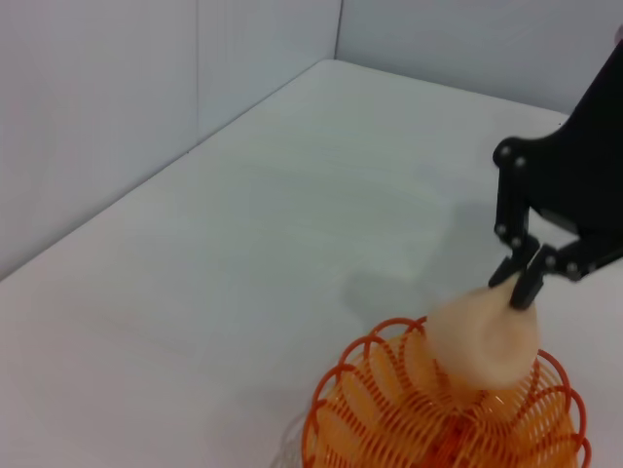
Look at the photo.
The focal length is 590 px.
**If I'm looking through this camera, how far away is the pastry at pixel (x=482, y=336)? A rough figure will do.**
Looks like 11 in.

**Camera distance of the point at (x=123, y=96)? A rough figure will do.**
I'd estimate 19 in.

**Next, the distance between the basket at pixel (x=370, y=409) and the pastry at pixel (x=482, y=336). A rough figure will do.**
It comes to 3 in.

